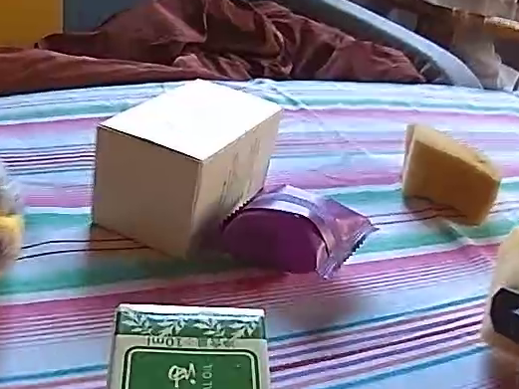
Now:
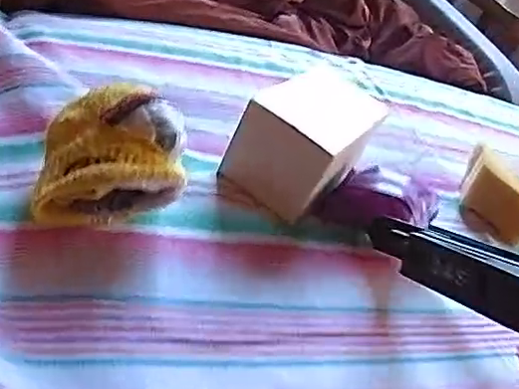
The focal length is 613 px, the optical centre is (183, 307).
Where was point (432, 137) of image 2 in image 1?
[361, 134]
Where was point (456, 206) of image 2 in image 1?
[399, 197]
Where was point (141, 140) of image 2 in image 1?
out of view
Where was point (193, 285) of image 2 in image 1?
[53, 353]
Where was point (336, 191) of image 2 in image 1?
[237, 214]
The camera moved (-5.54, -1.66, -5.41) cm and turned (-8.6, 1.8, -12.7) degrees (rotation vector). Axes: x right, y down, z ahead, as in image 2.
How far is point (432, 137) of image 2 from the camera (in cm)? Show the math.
In image 1: (361, 134)
Lens distortion: too large to triangulate
Depth: about 44.6 cm
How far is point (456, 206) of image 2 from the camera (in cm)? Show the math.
In image 1: (399, 197)
Lens distortion: too large to triangulate
Depth: about 39.1 cm
